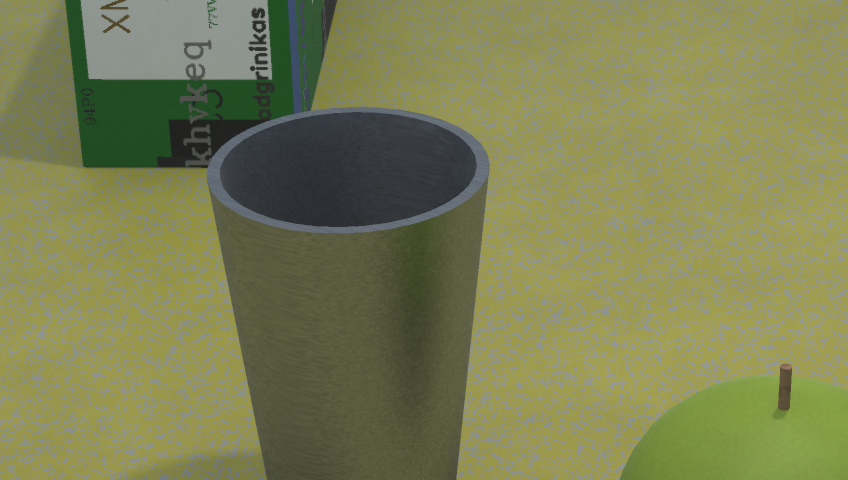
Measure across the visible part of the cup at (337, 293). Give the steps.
Physical span ≈ 5.7 cm
Edges: (230, 293), (475, 293)
Apparent span = 475 − 230 = 245 px
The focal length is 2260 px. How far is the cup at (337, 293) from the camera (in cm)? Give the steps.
Distance = focal length × physical span ÷ apparent span = 2260 × 5.7 ÷ 245 = 52.6 cm
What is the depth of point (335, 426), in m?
0.530
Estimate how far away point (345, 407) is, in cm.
52.6
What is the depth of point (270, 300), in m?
0.516
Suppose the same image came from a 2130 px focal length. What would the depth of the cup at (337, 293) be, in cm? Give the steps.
Distance = focal length × physical span ÷ apparent span = 2130 × 5.7 ÷ 245 = 49.6 cm
